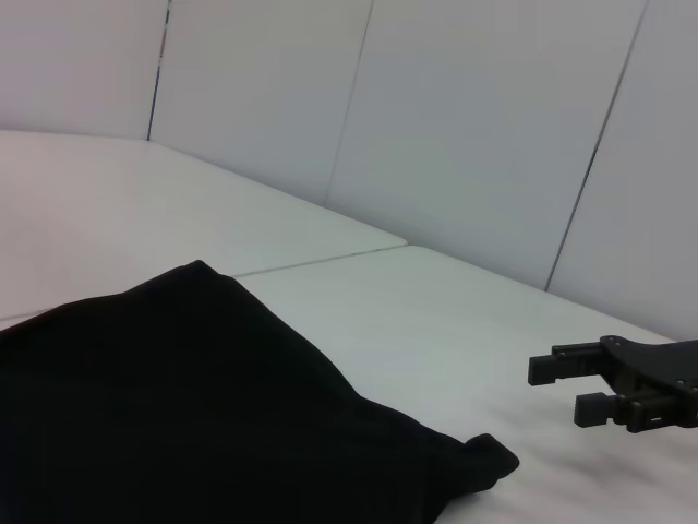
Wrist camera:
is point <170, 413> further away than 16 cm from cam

yes

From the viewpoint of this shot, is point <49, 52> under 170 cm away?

yes

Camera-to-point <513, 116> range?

88.9 cm, roughly.

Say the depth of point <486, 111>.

That's 90.3 cm.

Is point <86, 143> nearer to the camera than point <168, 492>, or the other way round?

The closer one is point <168, 492>.

